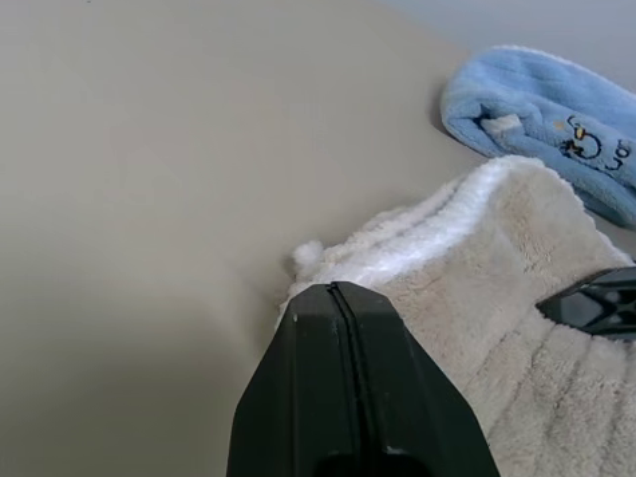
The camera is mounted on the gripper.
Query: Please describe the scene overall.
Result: A dark gripper reaches in from the bottom edge over a plain beige surface. A fluffy cream towel lies at the lower right with another dark, pointed piece over it. Behind it is a folded light blue towel with a small dark embroidered design.
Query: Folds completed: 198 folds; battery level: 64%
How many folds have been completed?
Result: 198 folds have been completed.
Query: Check if the towel located at (542, 335) is closer to camera than the spot at (517, 148).
Result: yes
Query: The spot at (272, 221) farther than the spot at (319, 298) by? No need to be exact. Write numbers in words.
Result: eleven centimetres
Query: Which is further into the scene, the spot at (449, 137) or the spot at (161, 308)?
Result: the spot at (449, 137)
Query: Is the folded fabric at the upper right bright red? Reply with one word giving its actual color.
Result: Blue
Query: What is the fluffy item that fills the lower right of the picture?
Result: A cream towel
